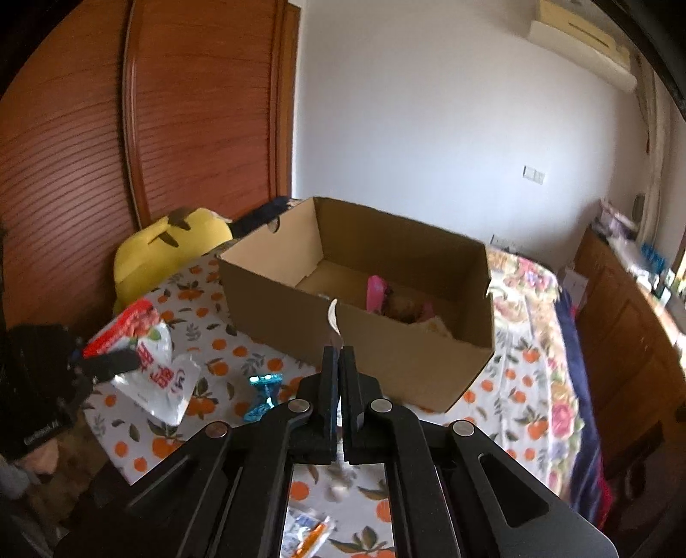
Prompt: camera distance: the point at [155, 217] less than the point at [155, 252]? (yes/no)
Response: no

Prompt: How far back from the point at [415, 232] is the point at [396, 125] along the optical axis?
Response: approx. 1.28 meters

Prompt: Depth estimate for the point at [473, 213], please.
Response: approx. 1.79 meters

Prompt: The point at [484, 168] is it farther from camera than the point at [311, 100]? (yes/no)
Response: no

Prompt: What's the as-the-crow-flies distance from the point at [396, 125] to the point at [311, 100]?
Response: approx. 0.75 meters

